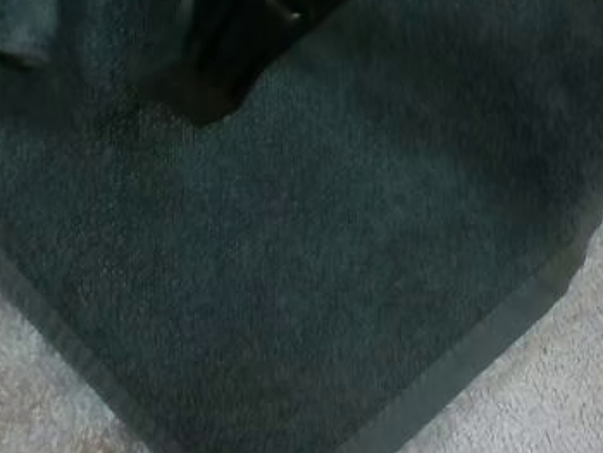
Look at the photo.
Question: please estimate depth for the spot at <254, 338>
Roughly is fine.
Answer: Around 337 mm

Question: Looking at this photo, what's the depth of the spot at <242, 372>? Roughly is fine.
Answer: Around 336 mm

Question: What's the camera depth reading for the spot at <40, 255>? Roughly is fine.
Answer: Around 333 mm

Question: Let me know the depth of the spot at <121, 252>. Roughly is fine.
Answer: Around 336 mm

Question: What's the straight distance from the spot at <173, 293> over to the spot at <242, 372>? Roughly is fine.
Answer: Around 33 mm

Question: Distance of the spot at <173, 293> from the lens? Roughly is fine.
Answer: Around 336 mm

